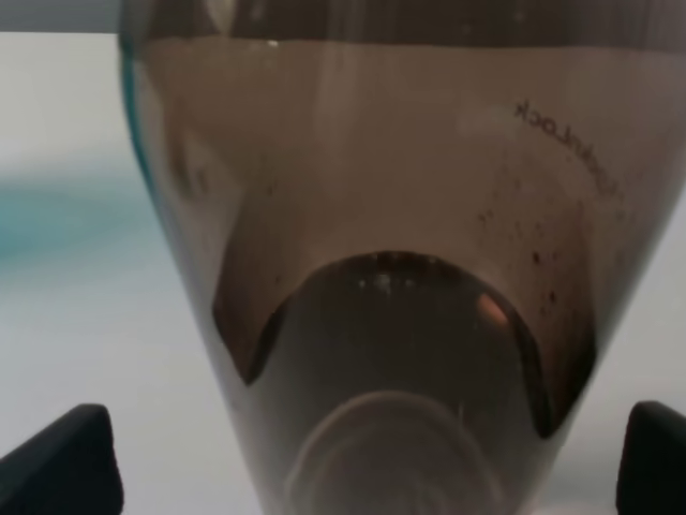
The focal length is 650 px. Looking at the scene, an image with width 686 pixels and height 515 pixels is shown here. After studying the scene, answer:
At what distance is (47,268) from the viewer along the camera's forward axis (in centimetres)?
27.5

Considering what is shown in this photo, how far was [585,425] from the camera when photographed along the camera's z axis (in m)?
0.223

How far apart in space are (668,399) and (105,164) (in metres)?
0.265

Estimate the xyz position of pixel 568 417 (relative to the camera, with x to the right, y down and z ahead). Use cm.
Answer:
(7.6, 5.4, 22.5)

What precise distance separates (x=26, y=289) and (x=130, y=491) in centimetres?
10.5

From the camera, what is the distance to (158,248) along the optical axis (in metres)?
0.283

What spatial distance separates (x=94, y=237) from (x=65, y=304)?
3.7cm

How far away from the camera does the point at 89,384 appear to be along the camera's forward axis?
238mm

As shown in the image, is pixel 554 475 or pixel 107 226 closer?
pixel 554 475

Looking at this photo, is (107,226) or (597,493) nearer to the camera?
(597,493)

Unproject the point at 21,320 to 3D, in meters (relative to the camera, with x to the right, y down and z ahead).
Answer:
(-0.126, 0.024, 0.258)

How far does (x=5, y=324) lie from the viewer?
25.6 centimetres

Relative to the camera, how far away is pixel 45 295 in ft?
0.873

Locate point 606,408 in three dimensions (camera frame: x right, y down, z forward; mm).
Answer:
(90, 52, 228)

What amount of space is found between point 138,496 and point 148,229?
123mm

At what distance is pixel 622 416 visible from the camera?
0.226 m

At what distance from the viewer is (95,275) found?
27.3 cm

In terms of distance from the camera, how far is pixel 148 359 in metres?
0.244

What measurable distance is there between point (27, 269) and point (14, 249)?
0.047 ft

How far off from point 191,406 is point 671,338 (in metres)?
0.178
